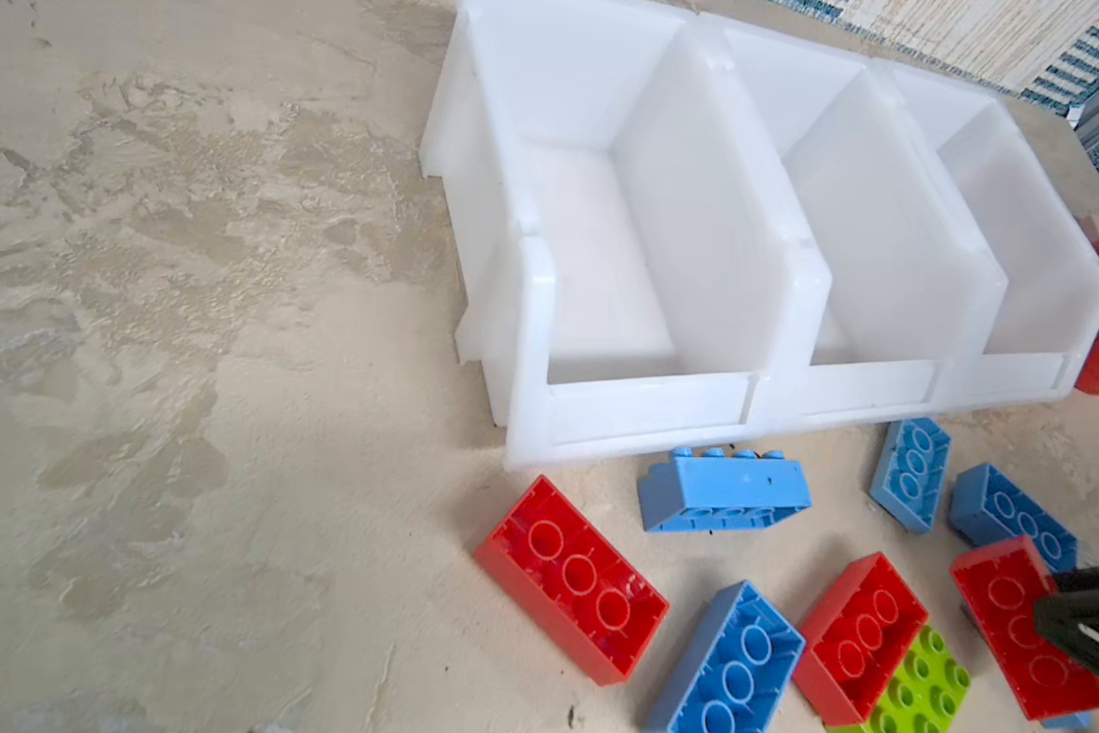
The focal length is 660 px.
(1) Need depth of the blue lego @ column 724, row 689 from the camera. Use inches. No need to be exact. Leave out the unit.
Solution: 9
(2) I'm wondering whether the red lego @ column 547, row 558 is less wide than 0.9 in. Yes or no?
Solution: No
